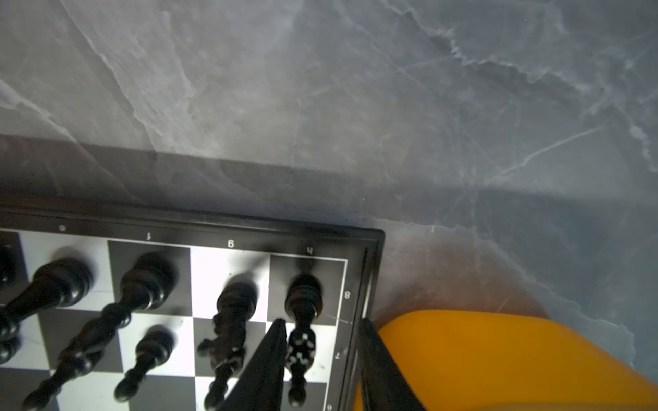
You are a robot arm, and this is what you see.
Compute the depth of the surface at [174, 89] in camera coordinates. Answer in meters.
approx. 0.106 m

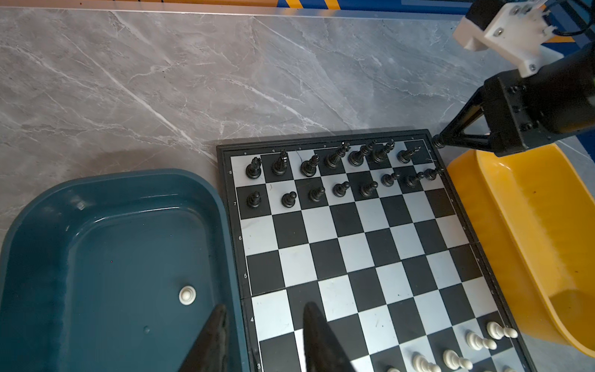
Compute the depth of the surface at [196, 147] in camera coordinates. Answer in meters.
approx. 0.302 m

